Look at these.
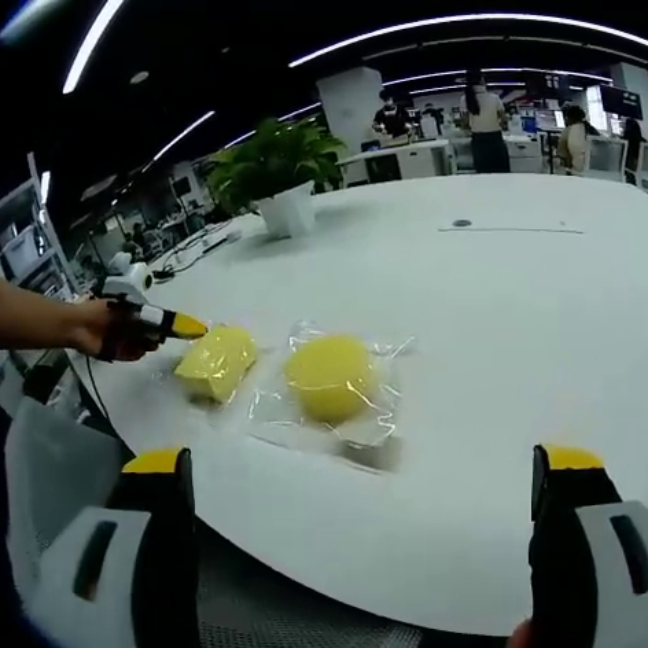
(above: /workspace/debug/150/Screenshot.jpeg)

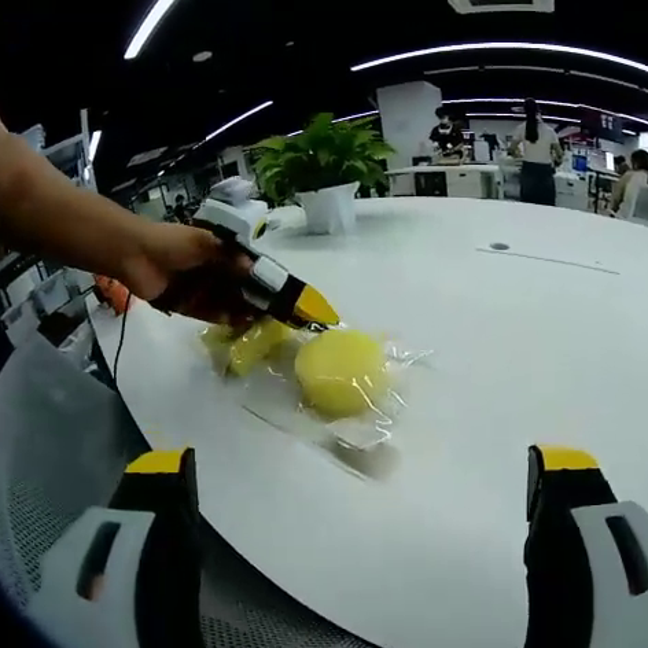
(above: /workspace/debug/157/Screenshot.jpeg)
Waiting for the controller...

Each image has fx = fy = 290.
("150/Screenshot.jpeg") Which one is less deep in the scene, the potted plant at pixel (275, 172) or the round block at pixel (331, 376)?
the round block
